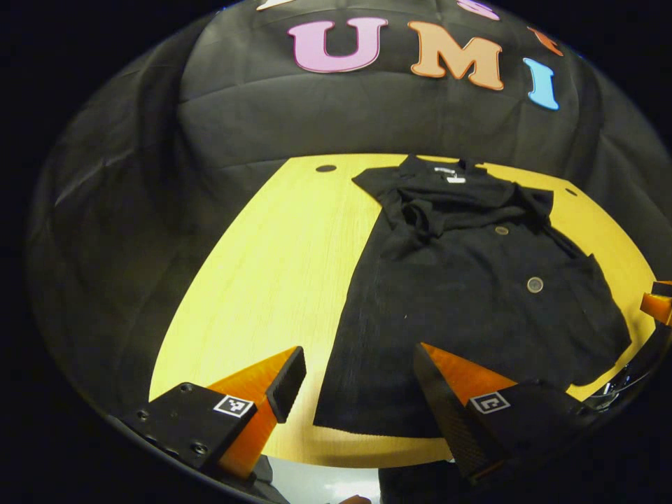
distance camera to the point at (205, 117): 53.7 cm.
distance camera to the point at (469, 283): 20.8 cm.
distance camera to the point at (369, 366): 16.0 cm.
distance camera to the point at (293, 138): 61.2 cm.
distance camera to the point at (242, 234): 32.5 cm.
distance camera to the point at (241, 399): 6.9 cm.
